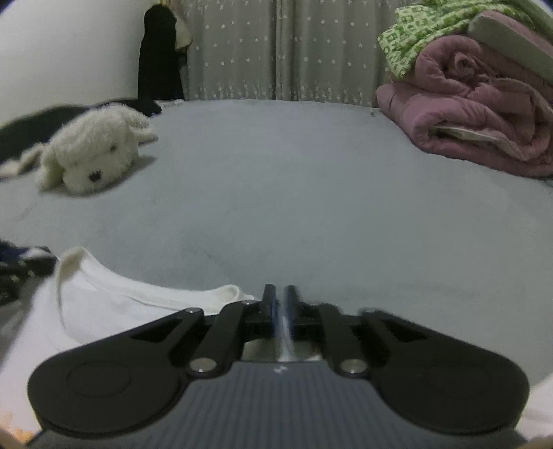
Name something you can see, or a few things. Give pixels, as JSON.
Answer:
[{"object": "white wall", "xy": [69, 51]}]

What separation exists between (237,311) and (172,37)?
7.862 ft

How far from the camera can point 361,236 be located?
0.198 metres

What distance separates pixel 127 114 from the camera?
0.303 m

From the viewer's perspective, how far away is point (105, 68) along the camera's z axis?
137.4 cm

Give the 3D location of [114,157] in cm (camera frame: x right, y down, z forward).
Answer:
(-23.3, -10.3, 30.1)

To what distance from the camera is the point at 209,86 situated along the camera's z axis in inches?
75.58

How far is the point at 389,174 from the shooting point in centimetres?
31.6

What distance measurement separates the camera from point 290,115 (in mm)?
678

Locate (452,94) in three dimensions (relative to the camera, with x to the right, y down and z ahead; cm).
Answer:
(36.6, -28.8, 39.7)

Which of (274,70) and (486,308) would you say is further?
(274,70)

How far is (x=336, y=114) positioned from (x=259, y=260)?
70.0cm

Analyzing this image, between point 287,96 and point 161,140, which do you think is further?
point 287,96

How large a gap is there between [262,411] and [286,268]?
0.126m

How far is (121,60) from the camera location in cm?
148.7

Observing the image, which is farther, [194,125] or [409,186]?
[194,125]

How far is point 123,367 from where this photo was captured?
0.048 m

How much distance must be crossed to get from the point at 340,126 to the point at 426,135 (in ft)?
0.672
